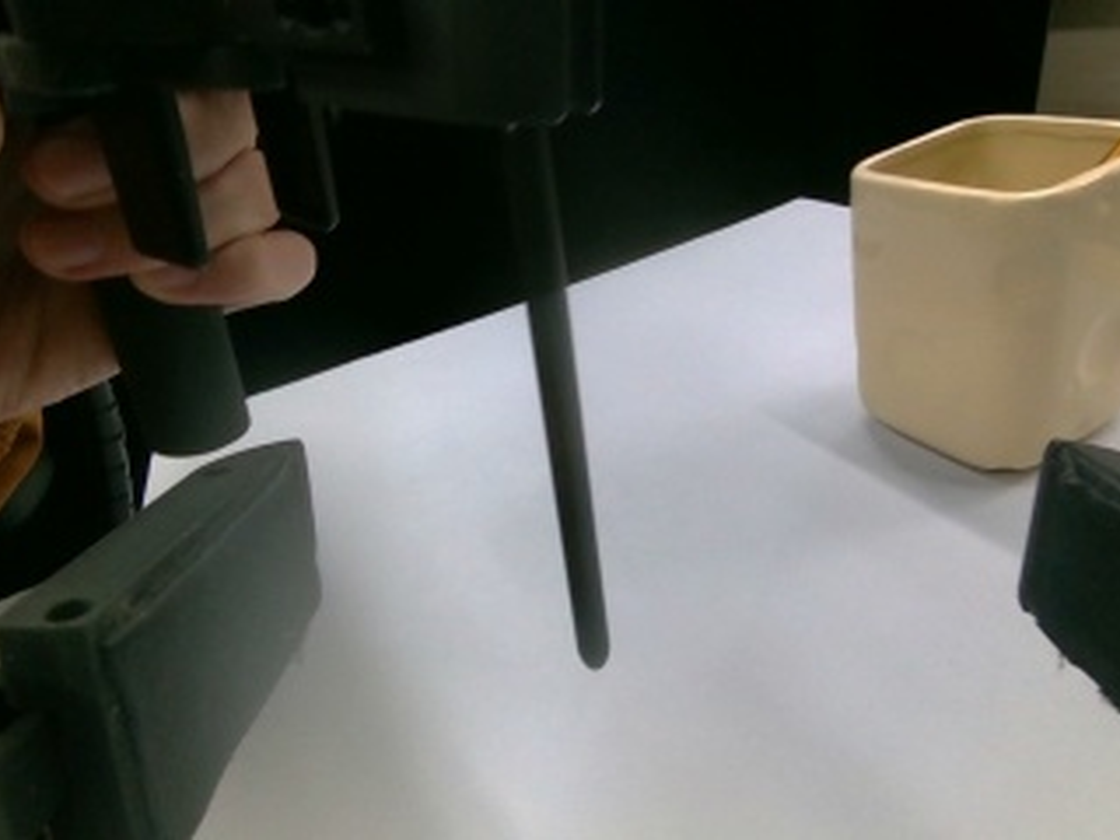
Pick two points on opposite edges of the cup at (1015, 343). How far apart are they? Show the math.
True size ~ 13.5 cm
Edge pixels: (1015, 117), (1015, 467)
Size in pixels = 467 - 117 = 350 px
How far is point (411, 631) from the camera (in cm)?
27.8
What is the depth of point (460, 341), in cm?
49.5
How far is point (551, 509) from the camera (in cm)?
32.4
